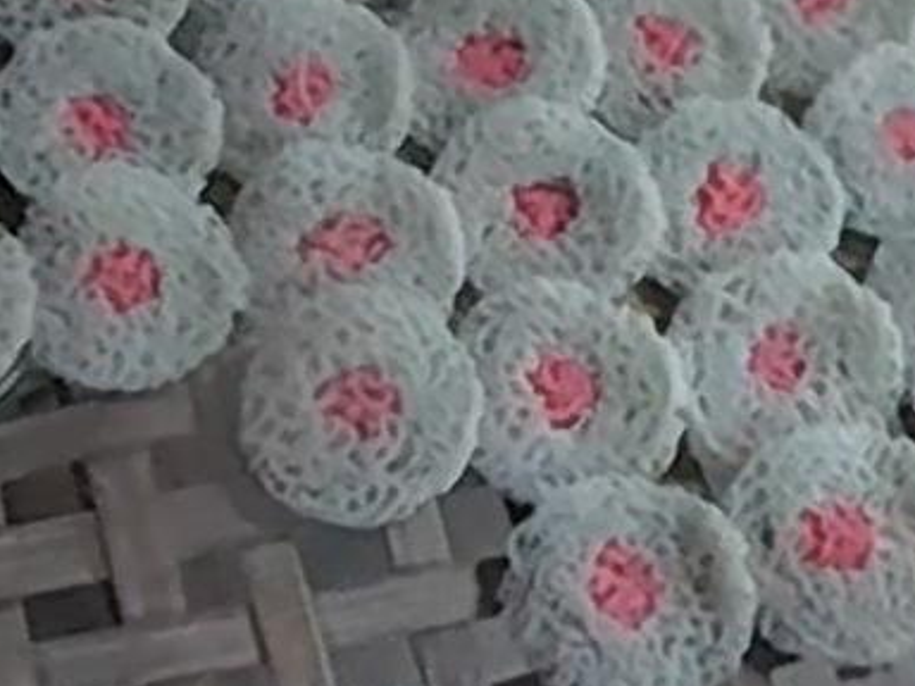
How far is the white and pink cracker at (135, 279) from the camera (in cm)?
62.8
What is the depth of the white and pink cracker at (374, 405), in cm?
61.4
